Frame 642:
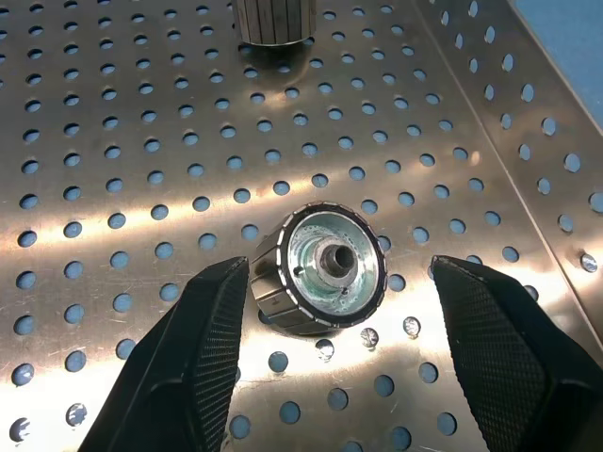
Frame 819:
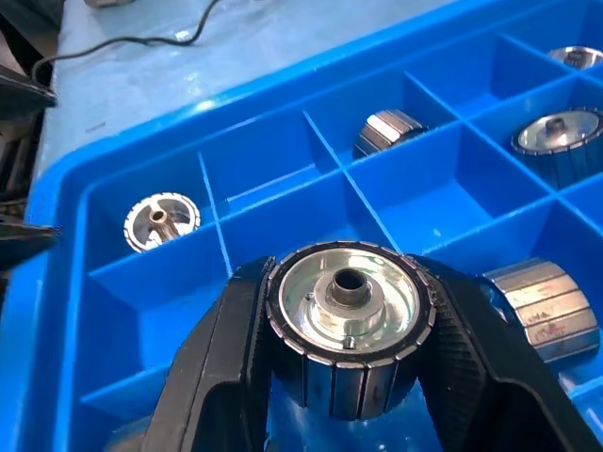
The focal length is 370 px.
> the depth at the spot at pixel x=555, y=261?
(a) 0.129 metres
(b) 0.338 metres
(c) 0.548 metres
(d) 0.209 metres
a
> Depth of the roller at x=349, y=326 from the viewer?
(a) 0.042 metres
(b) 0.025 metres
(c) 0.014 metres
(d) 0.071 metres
d
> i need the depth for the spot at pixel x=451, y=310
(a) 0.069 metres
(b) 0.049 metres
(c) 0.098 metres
a
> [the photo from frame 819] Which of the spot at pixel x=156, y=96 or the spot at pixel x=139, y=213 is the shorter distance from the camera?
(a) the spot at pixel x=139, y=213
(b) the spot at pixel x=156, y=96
a
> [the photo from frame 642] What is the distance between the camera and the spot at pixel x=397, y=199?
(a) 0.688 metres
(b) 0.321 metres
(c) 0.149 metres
c
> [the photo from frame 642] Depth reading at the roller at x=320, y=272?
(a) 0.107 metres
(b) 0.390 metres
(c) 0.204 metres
a
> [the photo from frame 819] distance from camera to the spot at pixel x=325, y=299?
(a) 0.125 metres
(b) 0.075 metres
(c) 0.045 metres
b
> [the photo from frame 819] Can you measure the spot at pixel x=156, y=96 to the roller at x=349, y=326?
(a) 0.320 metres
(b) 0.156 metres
a
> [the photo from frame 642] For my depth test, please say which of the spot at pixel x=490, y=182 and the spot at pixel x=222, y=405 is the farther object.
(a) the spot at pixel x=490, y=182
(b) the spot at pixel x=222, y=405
a
